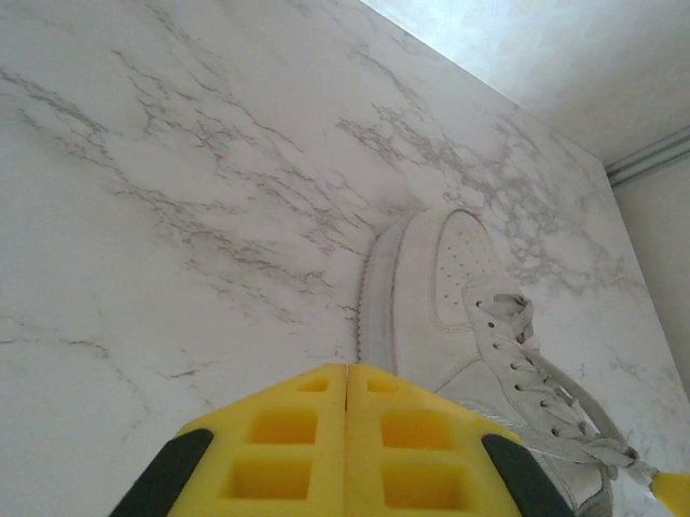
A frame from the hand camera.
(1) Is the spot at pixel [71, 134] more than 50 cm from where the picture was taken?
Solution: no
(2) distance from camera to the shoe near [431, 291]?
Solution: 25.0 cm
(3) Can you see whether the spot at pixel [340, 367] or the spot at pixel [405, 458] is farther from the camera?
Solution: the spot at pixel [340, 367]
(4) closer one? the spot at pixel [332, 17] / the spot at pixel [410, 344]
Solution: the spot at pixel [410, 344]
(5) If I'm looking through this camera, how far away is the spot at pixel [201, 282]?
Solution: 21.5 cm
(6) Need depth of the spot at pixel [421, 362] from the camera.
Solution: 22.9 cm
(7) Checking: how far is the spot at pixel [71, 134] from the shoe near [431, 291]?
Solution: 20.6 cm
